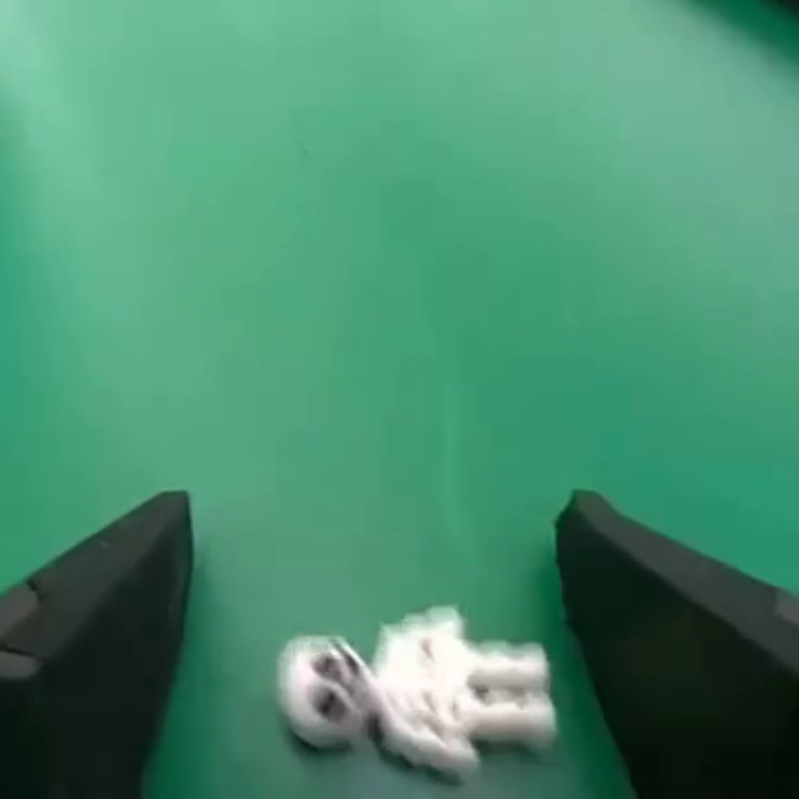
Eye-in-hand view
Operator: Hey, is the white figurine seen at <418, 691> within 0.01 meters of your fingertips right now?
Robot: no
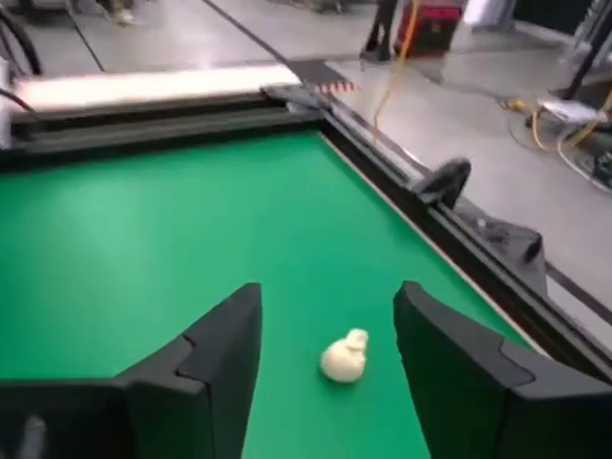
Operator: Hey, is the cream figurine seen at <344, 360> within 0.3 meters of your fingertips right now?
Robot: yes
